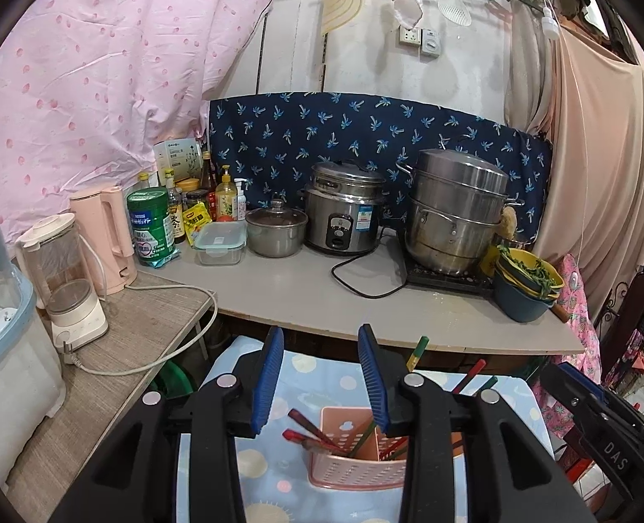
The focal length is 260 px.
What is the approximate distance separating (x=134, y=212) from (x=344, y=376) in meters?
0.644

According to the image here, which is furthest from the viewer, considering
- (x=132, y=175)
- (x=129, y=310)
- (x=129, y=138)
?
(x=132, y=175)

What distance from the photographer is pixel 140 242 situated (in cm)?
58.9

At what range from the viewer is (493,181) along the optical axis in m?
0.519

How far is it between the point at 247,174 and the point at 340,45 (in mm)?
701

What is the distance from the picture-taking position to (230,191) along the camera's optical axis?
0.870 m

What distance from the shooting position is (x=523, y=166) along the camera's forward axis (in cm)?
73.2

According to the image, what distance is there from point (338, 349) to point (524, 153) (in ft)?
3.251

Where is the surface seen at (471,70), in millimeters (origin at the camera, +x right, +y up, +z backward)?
(642, 817, -738)

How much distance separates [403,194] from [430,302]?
49.5cm

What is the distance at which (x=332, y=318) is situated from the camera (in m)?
0.546

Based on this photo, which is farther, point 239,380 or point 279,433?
point 279,433

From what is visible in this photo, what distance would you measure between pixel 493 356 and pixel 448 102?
3.166ft

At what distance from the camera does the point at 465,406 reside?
6.5 centimetres

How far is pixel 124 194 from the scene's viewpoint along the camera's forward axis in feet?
2.011

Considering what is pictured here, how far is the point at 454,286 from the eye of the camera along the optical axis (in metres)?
0.651

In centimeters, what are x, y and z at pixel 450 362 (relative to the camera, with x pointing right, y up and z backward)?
(31.0, -24.4, -53.7)

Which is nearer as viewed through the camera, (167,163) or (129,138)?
(129,138)

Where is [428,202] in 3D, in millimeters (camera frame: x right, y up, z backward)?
(278, 154, -625)

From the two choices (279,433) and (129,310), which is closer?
(279,433)

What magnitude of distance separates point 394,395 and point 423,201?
65.1 centimetres

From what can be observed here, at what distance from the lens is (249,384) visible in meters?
0.079

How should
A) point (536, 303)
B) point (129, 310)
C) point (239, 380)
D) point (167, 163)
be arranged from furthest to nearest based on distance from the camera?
point (167, 163)
point (536, 303)
point (129, 310)
point (239, 380)
